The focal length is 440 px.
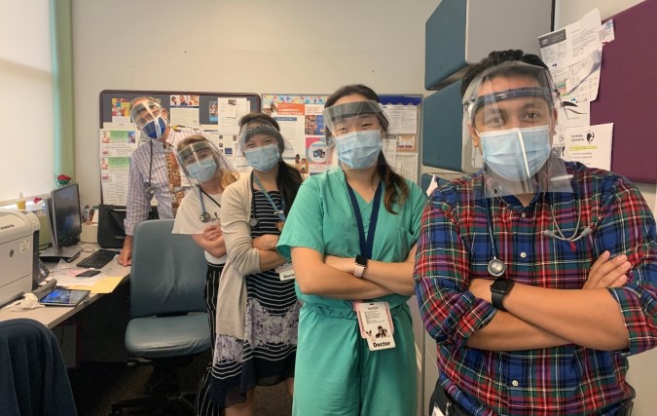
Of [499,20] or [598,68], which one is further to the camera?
[499,20]

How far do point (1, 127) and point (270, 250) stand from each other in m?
2.47

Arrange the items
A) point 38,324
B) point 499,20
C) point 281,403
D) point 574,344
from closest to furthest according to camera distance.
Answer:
point 574,344, point 38,324, point 499,20, point 281,403

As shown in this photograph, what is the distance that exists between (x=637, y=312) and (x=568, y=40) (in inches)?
39.9

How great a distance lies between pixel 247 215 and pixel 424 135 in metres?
1.32

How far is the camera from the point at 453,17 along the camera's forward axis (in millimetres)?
1965

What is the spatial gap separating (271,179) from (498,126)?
44.3 inches

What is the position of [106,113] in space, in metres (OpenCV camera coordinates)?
(-1.82, -0.77, 3.63)

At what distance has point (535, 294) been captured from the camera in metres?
0.91

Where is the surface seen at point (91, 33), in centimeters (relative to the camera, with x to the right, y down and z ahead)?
(-192, -141, 359)

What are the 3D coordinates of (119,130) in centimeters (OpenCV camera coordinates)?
(-172, -64, 365)

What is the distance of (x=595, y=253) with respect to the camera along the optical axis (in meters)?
0.95

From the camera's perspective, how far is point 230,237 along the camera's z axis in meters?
1.79

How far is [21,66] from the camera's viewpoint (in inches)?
127

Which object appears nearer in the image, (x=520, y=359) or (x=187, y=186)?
(x=520, y=359)

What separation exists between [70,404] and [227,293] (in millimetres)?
686

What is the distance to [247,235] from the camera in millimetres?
1810

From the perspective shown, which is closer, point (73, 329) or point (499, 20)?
point (499, 20)

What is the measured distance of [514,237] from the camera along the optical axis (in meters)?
0.97

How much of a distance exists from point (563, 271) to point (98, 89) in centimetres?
377

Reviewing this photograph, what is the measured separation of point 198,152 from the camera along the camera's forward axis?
2.10 metres

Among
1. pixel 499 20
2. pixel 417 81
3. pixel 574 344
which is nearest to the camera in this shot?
pixel 574 344

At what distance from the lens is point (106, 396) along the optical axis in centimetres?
286
